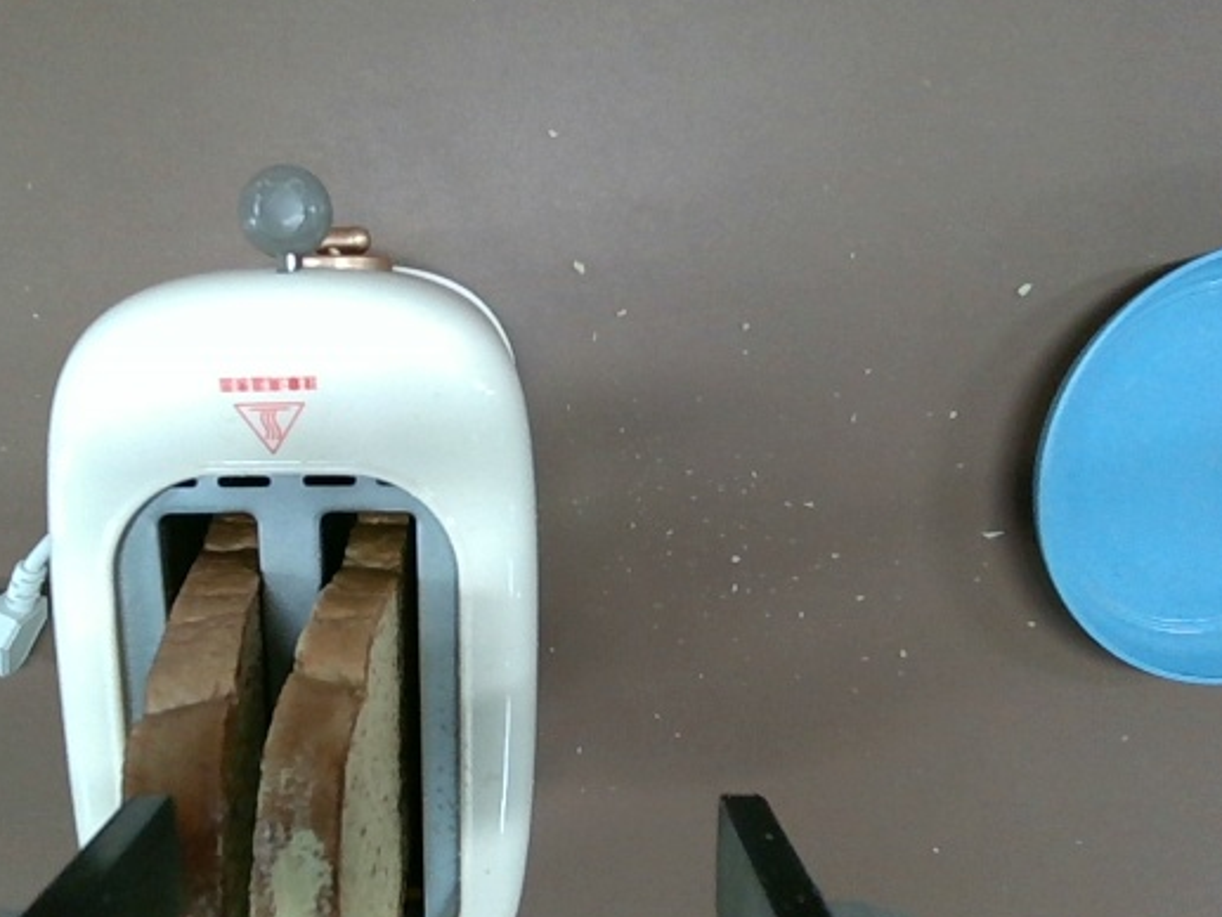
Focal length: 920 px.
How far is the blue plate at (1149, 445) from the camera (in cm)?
41.6
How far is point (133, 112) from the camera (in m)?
0.365
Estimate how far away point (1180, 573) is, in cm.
42.0
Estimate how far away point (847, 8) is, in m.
0.372
